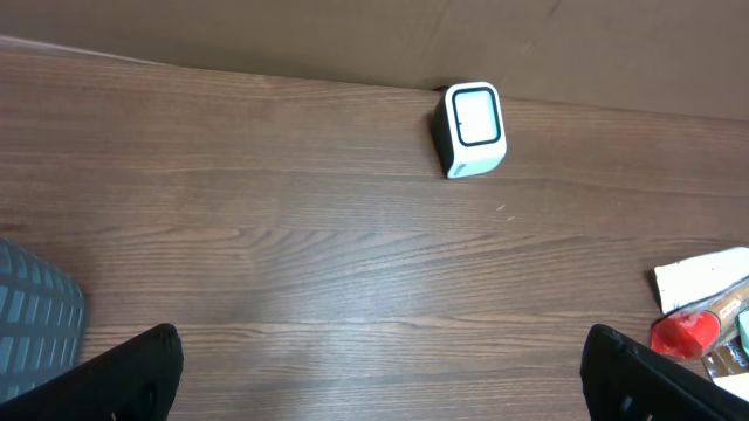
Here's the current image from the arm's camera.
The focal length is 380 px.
- the grey ribbed bin located at (x=42, y=304) offset from fingertips along pointing direction: 20cm.
- end effector lateral offset to the grey ribbed bin located at (x=42, y=304): Left 30cm.
